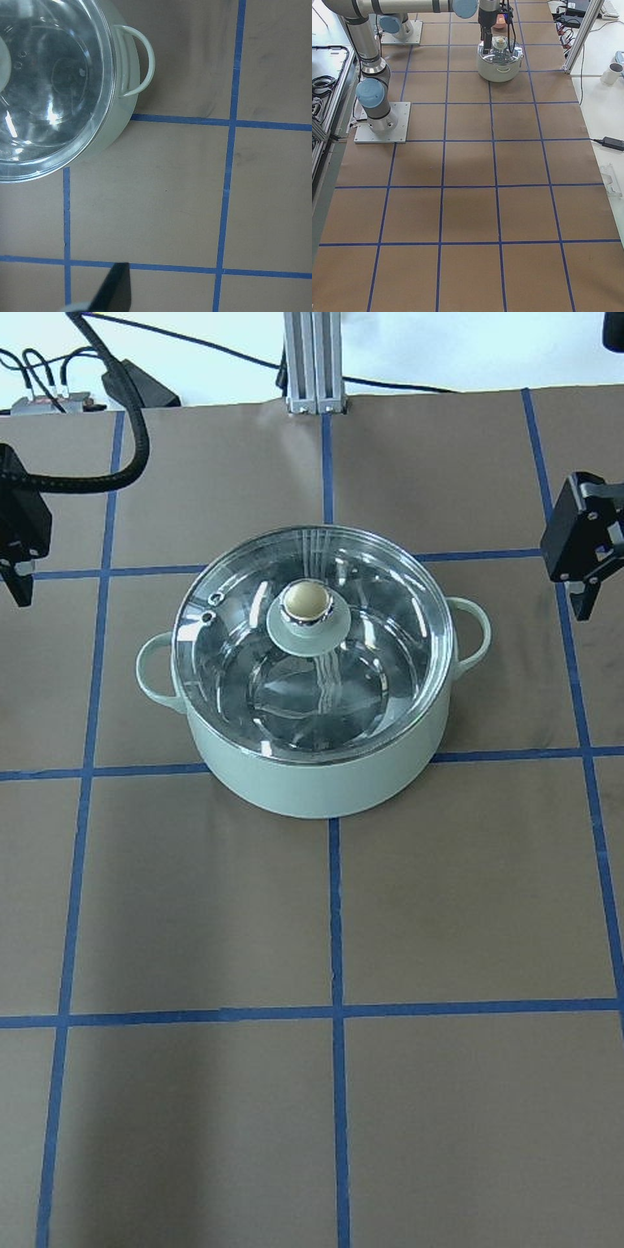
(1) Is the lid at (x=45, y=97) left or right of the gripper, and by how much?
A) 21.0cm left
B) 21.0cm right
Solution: A)
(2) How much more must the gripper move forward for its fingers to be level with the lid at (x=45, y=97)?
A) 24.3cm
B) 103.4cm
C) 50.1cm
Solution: A)
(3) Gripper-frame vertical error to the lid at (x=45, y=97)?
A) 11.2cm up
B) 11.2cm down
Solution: A)
